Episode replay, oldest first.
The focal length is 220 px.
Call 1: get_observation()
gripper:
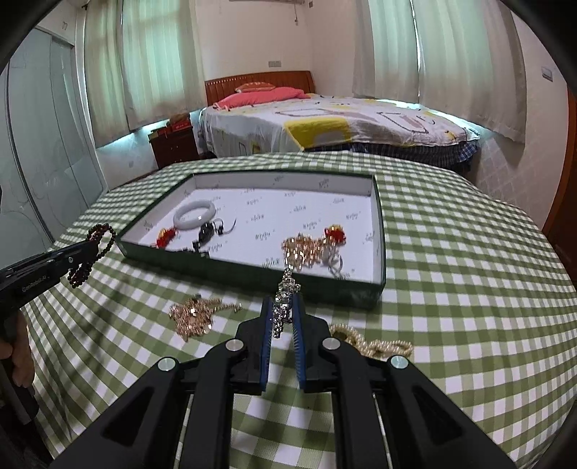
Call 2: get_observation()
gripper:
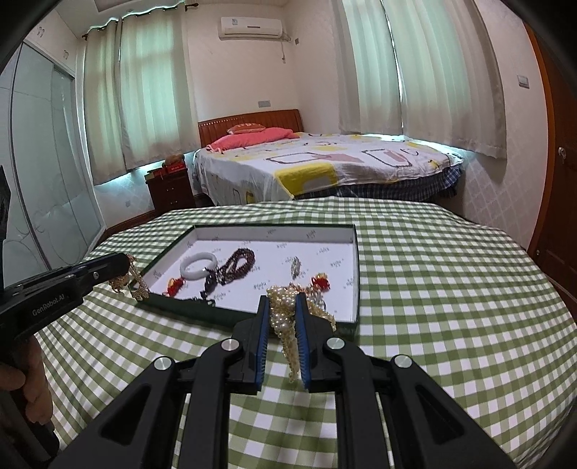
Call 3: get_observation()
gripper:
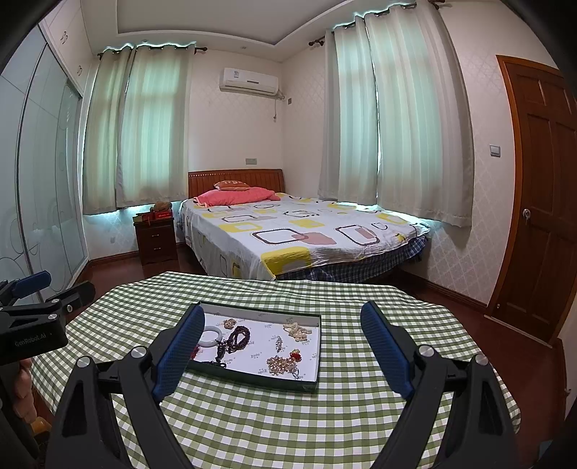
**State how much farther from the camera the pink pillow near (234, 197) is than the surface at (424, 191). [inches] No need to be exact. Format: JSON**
{"answer_in": 37}

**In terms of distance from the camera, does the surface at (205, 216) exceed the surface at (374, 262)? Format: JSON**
{"answer": true}

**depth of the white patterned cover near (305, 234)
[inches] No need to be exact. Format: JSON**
{"answer_in": 44}

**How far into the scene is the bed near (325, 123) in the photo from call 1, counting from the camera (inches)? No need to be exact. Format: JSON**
{"answer_in": 23}

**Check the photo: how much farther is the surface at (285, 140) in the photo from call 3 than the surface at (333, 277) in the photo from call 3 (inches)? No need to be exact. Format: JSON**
{"answer_in": 77}

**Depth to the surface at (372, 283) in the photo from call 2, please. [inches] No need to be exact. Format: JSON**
{"answer_in": 11}

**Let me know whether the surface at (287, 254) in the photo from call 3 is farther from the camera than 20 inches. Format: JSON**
{"answer": true}

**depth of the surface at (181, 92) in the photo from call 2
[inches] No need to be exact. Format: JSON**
{"answer_in": 71}

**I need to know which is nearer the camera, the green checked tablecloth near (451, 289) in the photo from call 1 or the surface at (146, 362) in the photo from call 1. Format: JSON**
{"answer": "surface at (146, 362) in the photo from call 1"}

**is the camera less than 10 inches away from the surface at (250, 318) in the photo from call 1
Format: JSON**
{"answer": true}

